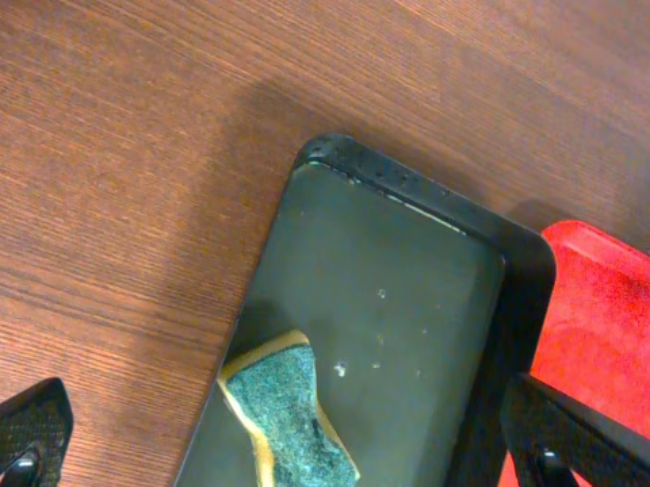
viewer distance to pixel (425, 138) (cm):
31
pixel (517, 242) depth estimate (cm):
30
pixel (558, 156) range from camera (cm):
36
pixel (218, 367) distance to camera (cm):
24
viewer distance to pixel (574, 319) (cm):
35
